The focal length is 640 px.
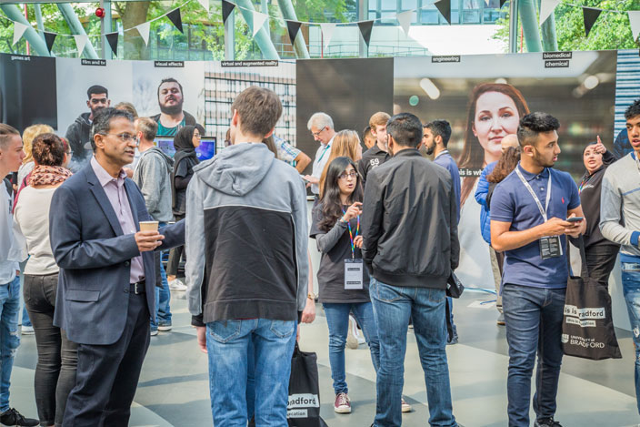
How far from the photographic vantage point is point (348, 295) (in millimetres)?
3848

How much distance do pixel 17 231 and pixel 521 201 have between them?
2.85 meters

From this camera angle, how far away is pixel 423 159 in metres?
3.28

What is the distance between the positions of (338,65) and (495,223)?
17.7 ft

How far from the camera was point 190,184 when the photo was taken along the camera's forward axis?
249 cm

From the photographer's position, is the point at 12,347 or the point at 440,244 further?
the point at 12,347

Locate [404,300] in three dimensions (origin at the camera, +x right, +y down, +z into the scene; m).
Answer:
(0.43, 0.44, 3.25)

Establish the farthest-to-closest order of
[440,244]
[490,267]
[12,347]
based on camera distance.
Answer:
[490,267] > [12,347] > [440,244]

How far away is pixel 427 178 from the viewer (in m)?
3.24

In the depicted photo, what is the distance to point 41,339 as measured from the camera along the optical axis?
3479 millimetres

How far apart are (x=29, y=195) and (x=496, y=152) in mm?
5579

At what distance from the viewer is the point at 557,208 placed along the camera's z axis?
3.32 m

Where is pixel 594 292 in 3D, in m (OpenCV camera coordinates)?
(1.40, 0.40, 3.28)

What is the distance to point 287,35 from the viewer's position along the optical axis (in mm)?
8969

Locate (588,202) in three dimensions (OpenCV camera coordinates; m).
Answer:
(2.29, -0.09, 5.46)

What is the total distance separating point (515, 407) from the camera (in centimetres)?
333

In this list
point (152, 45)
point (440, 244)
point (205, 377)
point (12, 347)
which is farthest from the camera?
point (152, 45)

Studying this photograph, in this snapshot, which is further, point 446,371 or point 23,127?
point 23,127

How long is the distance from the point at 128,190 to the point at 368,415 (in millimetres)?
2033

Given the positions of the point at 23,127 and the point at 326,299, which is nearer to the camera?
the point at 326,299

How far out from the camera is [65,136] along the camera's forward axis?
353 inches

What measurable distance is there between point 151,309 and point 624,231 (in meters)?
2.53

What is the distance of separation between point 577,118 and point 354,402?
16.0 feet
